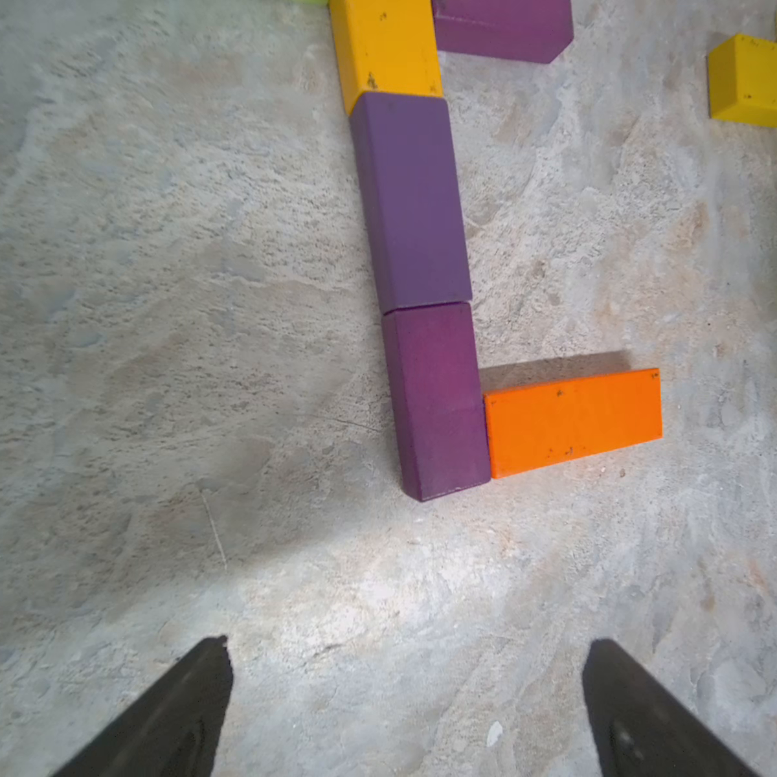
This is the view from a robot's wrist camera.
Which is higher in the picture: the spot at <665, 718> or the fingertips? In the picture, the fingertips appear higher than the spot at <665, 718>.
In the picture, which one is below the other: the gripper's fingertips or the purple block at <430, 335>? The gripper's fingertips appear below the purple block at <430, 335> in the picture.
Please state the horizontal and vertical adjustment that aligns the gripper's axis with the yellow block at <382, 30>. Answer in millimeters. You'd move 8 mm to the left and 123 mm up.
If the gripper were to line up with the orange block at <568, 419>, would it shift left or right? Right!
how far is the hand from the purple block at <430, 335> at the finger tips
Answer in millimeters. 84 mm, roughly.
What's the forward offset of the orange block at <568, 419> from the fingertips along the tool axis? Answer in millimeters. 80 mm ahead.
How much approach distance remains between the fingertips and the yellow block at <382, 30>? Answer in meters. Still 0.098 m.
